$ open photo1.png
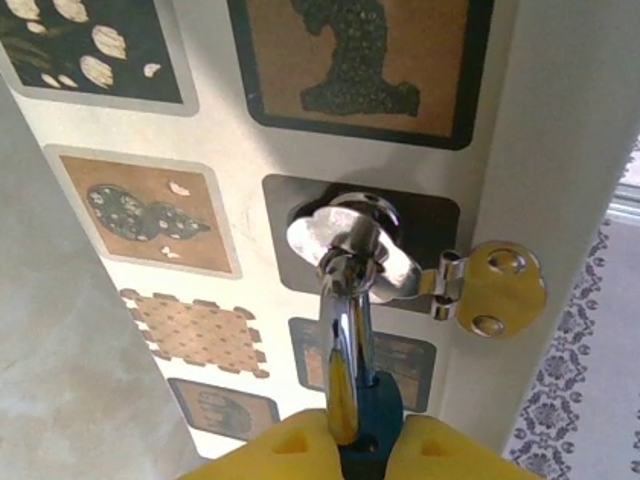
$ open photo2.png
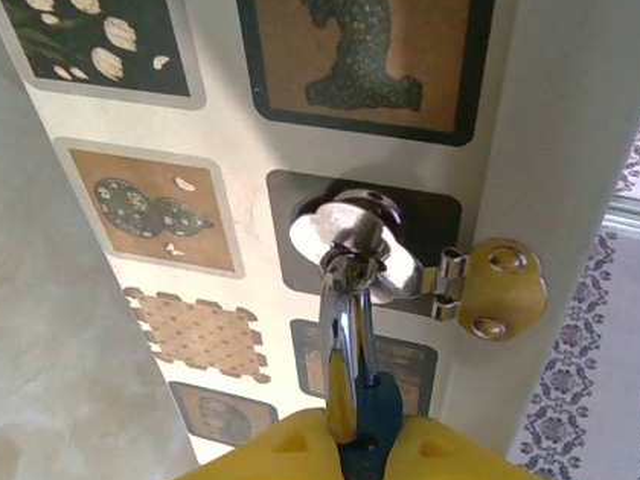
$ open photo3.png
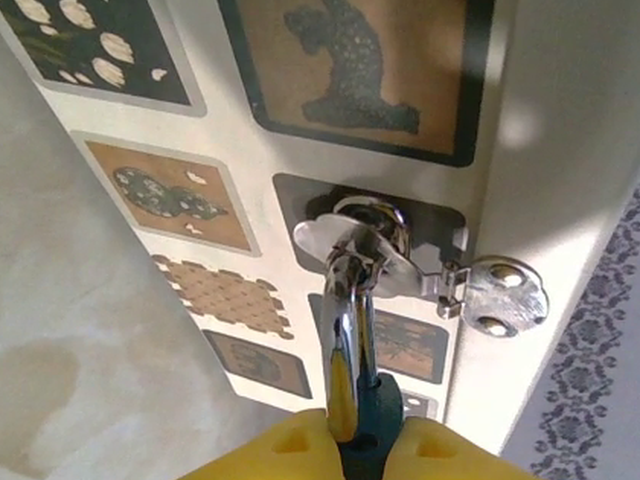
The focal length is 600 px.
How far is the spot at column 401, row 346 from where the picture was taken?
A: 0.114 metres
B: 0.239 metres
A

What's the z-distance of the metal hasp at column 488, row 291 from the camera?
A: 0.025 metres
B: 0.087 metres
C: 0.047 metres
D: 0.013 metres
B

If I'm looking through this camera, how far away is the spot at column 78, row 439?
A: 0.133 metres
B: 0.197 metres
A

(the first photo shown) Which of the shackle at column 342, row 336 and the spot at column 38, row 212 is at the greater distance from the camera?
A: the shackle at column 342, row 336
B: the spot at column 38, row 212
B

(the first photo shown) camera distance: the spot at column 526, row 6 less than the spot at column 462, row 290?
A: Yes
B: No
A

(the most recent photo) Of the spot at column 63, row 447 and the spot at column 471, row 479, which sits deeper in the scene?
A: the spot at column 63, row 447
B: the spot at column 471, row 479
A

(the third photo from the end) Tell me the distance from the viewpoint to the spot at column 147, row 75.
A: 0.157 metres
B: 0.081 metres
B

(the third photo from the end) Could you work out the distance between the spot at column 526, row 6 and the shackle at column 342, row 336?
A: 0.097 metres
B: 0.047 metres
B

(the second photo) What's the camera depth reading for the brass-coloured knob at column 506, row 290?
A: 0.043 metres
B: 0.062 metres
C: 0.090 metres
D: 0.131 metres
C

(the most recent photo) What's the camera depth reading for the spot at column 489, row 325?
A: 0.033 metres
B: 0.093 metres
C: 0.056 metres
B

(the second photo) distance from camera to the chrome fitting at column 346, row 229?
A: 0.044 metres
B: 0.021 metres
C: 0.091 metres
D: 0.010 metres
C

